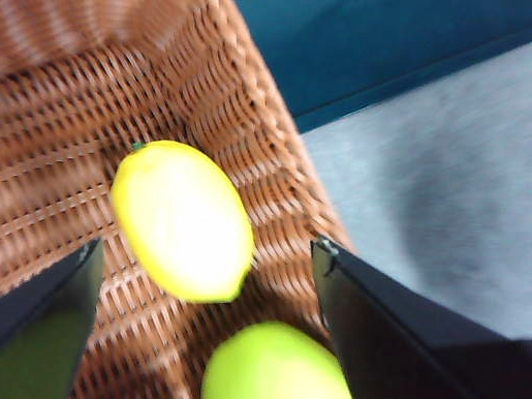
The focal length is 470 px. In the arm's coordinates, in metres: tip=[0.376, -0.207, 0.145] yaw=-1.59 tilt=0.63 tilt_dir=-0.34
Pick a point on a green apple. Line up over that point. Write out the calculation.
Green apple: at (274, 364)
Spot straight below the gripper: (173, 258)
Error right in the image ≈ 0.040 m
Error up in the image ≈ -0.040 m
Image right, in the arm's axes = (cos(yaw), sin(yaw)) = (cos(-1.59), sin(-1.59)) = (-0.019, -1.000)
Image up, in the arm's axes = (-sin(yaw), cos(yaw)) = (1.000, -0.019)
Move = error right × image right + error up × image up = 0.040 × (-0.019, -1.000) + (-0.040) × (1.000, -0.019) = (-0.041, -0.039) m
Goal = tip + move = (0.376, -0.207) + (-0.041, -0.039) = (0.335, -0.246) m
Length of the move = √((-0.041)² + (-0.039)²) = 0.057 m
Lined up before the move (within 0.02 m)? 0.057 ≥ 0.02, so no
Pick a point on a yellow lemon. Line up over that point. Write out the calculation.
Yellow lemon: at (182, 220)
Spot straight below the gripper: (173, 258)
Error right in the image ≈ 0.004 m
Error up in the image ≈ 0.016 m
Image right, in the arm's axes = (cos(yaw), sin(yaw)) = (cos(-1.59), sin(-1.59)) = (-0.019, -1.000)
Image up, in the arm's axes = (-sin(yaw), cos(yaw)) = (1.000, -0.019)
Move = error right × image right + error up × image up = 0.004 × (-0.019, -1.000) + 0.016 × (1.000, -0.019) = (0.016, -0.004) m
Goal = tip + move = (0.376, -0.207) + (0.016, -0.004) = (0.392, -0.211) m
Length of the move = √(0.016² + (-0.004)²) = 0.016 m
Lined up before the move (within 0.02 m)? 0.016 < 0.02, so yes
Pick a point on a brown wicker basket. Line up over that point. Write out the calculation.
Brown wicker basket: at (27, 95)
Spot straight below the gripper: (173, 258)
Error right in the image ≈ -0.071 m
Error up in the image ≈ 0.085 m
Image right, in the arm's axes = (cos(yaw), sin(yaw)) = (cos(-1.59), sin(-1.59)) = (-0.019, -1.000)
Image up, in the arm's axes = (-sin(yaw), cos(yaw)) = (1.000, -0.019)
Move = error right × image right + error up × image up = -0.071 × (-0.019, -1.000) + 0.085 × (1.000, -0.019) = (0.086, 0.069) m
Goal = tip + move = (0.376, -0.207) + (0.086, 0.069) = (0.462, -0.138) m
Length of the move = √(0.086² + 0.069²) = 0.110 m
Lined up before the move (within 0.02 m)? 0.110 ≥ 0.02, so no
